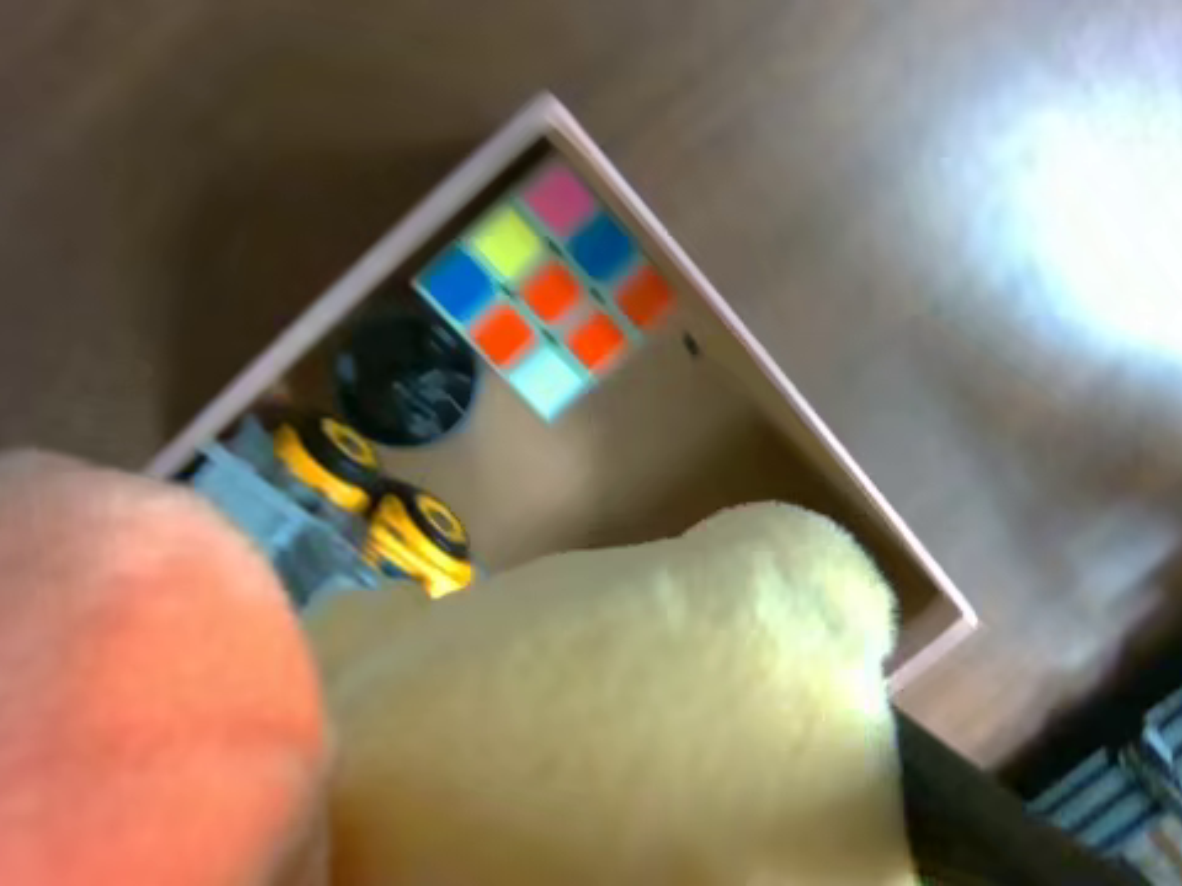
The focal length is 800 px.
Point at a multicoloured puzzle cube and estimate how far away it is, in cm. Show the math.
Pixel: (547, 286)
Endpoints: (481, 215), (618, 363)
Size in the image = √((618 − 481)² + (363 − 215)²) = 202 px
Real size ≈ 5.8 cm
Distance from the camera = focal length × real size / size in the image = 800 × 5.8 / 202 = 23.0 cm
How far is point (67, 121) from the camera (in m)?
0.255
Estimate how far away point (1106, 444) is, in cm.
33.6
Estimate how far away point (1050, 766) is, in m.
0.374
